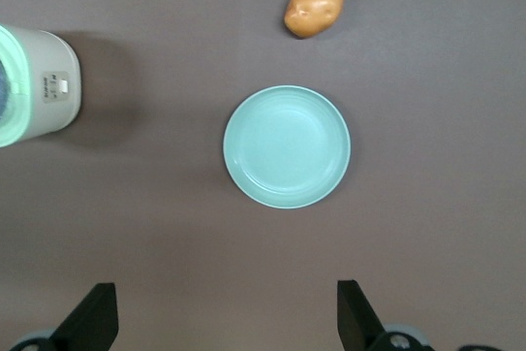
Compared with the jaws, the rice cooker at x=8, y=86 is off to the left.
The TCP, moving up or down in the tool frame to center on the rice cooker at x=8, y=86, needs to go 0.090 m up.
